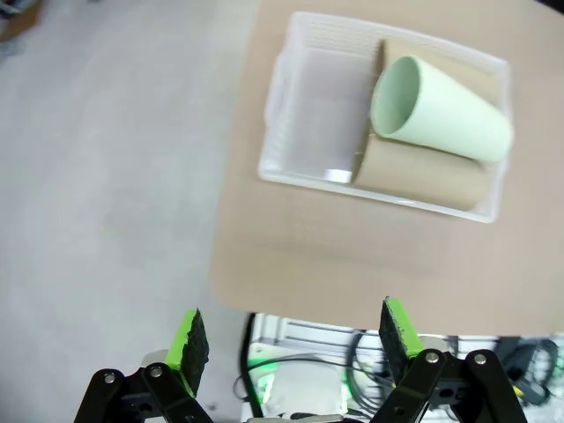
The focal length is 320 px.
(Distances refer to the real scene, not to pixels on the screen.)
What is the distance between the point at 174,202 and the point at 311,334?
0.903 meters

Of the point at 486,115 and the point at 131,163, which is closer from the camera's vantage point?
the point at 486,115

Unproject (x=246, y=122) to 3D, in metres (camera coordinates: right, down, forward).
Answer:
(-0.048, -0.128, 0.423)

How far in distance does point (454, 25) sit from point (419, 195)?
288mm

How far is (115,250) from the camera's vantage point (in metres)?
1.313

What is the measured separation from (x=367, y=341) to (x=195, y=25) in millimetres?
1396

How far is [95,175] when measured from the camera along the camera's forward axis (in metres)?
1.316

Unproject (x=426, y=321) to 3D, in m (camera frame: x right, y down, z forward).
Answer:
(0.209, 0.151, 0.409)

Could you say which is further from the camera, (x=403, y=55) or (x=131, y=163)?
(x=131, y=163)

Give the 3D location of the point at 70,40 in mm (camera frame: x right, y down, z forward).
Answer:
(-1204, -997, 1330)

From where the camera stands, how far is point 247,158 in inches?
16.81

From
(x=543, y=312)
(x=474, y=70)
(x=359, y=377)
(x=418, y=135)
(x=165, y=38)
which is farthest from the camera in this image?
(x=165, y=38)

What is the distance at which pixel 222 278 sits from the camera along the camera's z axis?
0.439 m

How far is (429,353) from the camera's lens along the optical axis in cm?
9.5

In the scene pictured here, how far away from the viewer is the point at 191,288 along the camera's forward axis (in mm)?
1273

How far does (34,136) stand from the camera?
1.372 metres

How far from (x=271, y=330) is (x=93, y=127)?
1.315 metres

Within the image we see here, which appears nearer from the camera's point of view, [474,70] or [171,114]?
[474,70]

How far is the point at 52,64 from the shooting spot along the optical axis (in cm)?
135.2

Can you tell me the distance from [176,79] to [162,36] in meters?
0.262

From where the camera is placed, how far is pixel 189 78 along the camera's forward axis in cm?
124.1

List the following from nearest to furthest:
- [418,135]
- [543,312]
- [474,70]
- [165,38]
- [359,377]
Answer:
[418,135] → [474,70] → [543,312] → [359,377] → [165,38]

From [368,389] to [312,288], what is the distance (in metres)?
0.292
